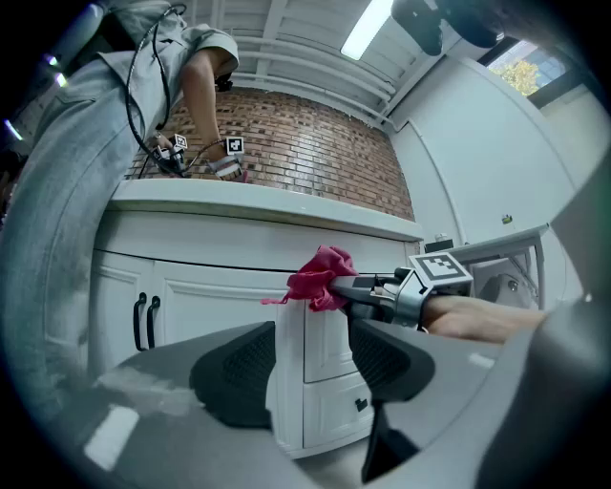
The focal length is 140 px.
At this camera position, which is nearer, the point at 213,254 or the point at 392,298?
the point at 392,298

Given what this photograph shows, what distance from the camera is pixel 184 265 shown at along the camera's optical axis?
20.7 centimetres

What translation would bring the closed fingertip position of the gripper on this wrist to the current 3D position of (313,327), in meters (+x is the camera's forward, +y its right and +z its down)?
(0.142, 0.002, 0.100)

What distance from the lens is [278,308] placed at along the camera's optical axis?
24.3 centimetres

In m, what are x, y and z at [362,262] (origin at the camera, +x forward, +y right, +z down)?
(0.315, 0.123, 0.037)

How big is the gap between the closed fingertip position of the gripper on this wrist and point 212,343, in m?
0.078

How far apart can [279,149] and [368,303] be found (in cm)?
108.0

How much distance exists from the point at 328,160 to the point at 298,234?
3.164 feet

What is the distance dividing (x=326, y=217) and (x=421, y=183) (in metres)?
1.435

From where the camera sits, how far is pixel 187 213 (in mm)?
224

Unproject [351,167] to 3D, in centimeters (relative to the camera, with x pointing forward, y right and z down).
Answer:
(105.7, 35.4, -63.7)

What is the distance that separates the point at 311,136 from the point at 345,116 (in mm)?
701

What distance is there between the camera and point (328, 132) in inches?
43.16

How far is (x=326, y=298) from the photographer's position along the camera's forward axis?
208 mm

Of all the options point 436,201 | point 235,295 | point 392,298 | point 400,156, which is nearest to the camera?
point 392,298

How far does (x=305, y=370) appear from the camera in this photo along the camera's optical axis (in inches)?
8.92

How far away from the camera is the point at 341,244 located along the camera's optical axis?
1.015 feet

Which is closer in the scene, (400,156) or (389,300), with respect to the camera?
(389,300)

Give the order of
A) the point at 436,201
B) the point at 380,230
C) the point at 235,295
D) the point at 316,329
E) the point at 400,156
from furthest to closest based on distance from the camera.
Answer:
1. the point at 400,156
2. the point at 436,201
3. the point at 380,230
4. the point at 316,329
5. the point at 235,295

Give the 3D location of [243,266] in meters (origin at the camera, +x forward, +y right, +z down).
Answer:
(0.241, -0.113, 0.037)

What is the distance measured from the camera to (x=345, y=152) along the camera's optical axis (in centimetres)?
108.2

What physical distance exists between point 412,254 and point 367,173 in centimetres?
98.6

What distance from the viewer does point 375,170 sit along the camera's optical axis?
1.154 m

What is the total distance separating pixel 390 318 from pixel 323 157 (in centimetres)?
113.4

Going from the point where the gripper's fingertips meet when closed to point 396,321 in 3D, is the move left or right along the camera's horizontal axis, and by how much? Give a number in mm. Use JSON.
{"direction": "right", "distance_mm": 103}

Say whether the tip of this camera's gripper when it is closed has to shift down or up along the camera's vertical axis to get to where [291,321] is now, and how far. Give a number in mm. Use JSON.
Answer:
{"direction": "down", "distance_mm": 83}

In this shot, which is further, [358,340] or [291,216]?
[291,216]
